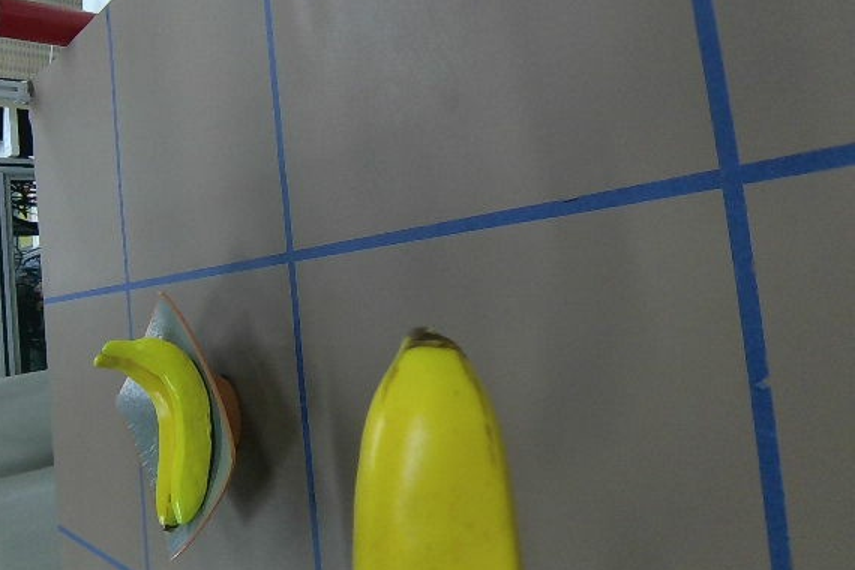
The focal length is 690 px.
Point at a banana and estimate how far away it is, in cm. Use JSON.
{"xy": [437, 536], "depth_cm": 14.3}
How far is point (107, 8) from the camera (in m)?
0.98
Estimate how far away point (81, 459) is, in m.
1.12
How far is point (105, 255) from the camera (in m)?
1.01
